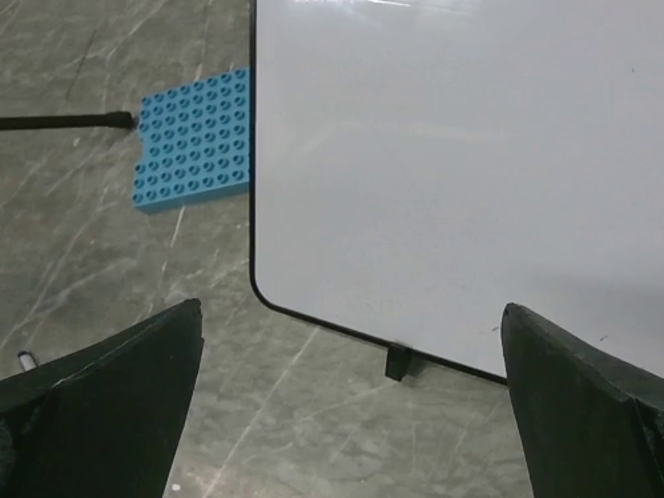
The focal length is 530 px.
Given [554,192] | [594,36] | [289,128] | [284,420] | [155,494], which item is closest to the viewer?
[155,494]

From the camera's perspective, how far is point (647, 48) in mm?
247

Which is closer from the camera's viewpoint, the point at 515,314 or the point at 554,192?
the point at 515,314

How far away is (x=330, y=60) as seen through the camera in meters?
0.34

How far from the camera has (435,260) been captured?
33.9 cm

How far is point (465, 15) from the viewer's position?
0.941 feet

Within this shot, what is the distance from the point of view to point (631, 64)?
25.3 centimetres

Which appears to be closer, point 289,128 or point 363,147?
point 363,147

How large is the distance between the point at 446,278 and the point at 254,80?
192 millimetres

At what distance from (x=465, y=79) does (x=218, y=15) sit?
393mm

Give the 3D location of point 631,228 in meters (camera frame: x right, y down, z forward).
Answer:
(0.164, -0.011, 0.274)

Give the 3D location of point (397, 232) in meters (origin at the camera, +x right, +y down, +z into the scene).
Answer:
(0.044, -0.011, 0.348)

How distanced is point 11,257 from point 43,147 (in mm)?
135

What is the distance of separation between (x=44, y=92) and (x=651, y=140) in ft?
2.21

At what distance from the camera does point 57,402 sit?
0.275 ft

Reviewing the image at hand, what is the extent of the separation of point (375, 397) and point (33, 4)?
0.71 m

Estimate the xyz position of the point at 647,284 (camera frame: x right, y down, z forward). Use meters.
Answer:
(0.176, 0.020, 0.278)

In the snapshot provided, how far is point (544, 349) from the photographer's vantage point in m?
0.11

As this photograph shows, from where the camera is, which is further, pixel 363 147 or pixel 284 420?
pixel 284 420

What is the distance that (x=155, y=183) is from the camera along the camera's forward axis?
20.52 inches

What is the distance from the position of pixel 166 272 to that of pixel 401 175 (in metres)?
0.28

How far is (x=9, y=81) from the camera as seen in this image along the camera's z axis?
69.7cm

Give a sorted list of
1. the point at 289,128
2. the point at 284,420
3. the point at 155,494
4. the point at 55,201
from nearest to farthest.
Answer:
the point at 155,494
the point at 289,128
the point at 284,420
the point at 55,201
